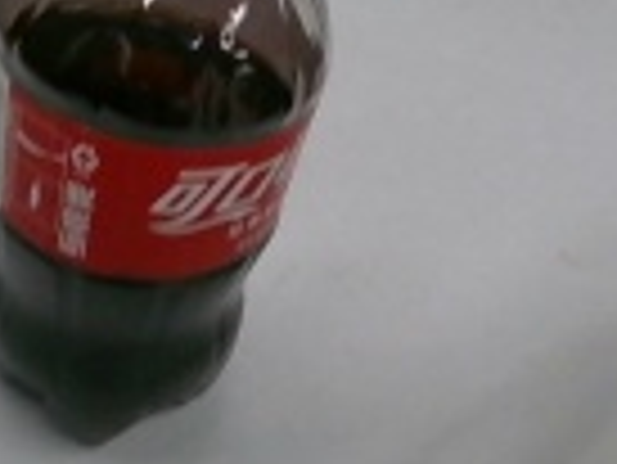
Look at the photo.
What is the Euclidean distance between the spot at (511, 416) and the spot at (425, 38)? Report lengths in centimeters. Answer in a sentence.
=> In the real scene, the spot at (511, 416) and the spot at (425, 38) are separated by 17.0 cm, point to point.
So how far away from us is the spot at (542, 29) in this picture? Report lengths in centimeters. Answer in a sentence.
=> The spot at (542, 29) has a depth from the camera of 41.2 cm.
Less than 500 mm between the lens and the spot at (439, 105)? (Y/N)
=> Y
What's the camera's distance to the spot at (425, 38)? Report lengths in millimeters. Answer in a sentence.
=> From where the picture was taken, the spot at (425, 38) is about 385 mm away.
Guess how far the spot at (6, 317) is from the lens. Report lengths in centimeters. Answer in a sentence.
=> The spot at (6, 317) is at a depth of 20.3 cm.
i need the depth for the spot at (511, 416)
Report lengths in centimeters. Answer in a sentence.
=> The depth of the spot at (511, 416) is 26.8 cm.
